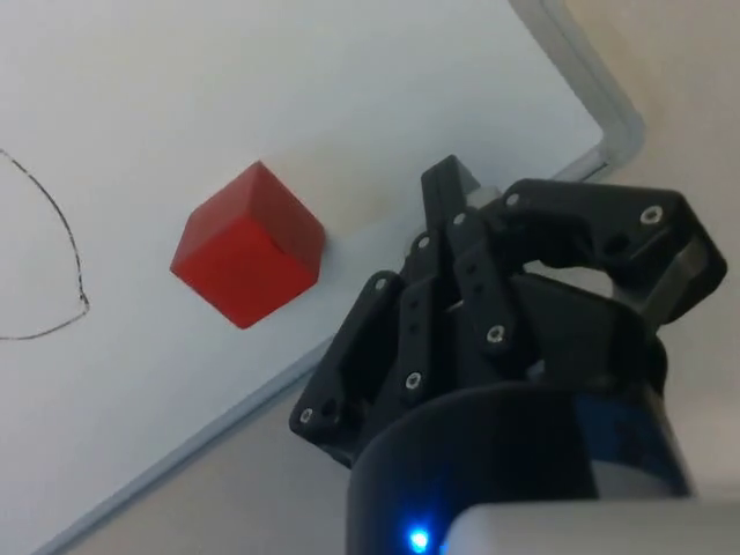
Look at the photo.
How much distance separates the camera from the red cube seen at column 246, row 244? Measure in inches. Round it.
Approximately 12 inches.
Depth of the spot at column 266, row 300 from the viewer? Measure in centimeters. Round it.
About 33 centimeters.
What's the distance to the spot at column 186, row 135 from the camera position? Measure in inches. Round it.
Approximately 13 inches.
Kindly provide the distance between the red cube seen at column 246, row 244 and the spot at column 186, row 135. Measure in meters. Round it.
Somewhere around 0.07 meters.
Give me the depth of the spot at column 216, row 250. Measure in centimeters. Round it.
Its depth is about 31 centimeters.
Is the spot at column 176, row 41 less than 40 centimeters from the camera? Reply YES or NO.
YES
